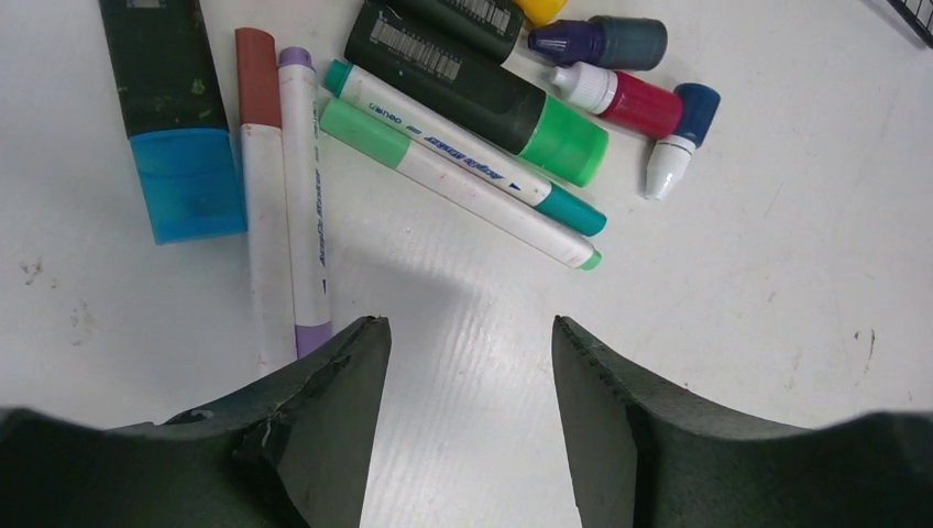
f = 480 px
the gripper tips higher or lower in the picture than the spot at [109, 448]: higher
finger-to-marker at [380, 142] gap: 7 cm
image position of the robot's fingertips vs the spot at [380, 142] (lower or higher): lower
